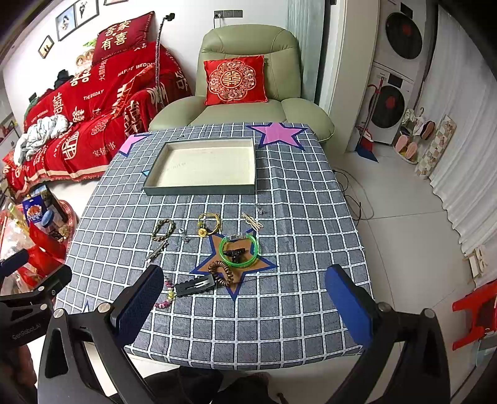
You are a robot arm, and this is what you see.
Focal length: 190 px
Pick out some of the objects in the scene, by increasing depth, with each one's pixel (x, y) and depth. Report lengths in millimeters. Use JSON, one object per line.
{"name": "colorful beaded bracelet", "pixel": [169, 286], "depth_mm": 324}
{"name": "dark braided bracelet", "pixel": [212, 268], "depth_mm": 347}
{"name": "black claw clip", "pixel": [235, 255], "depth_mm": 356}
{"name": "gold bracelet", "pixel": [202, 232], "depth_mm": 399}
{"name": "shallow rectangular box", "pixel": [225, 166], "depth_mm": 524}
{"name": "green leather armchair", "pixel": [195, 110], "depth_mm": 994}
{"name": "red pillow", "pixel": [240, 79], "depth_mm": 1002}

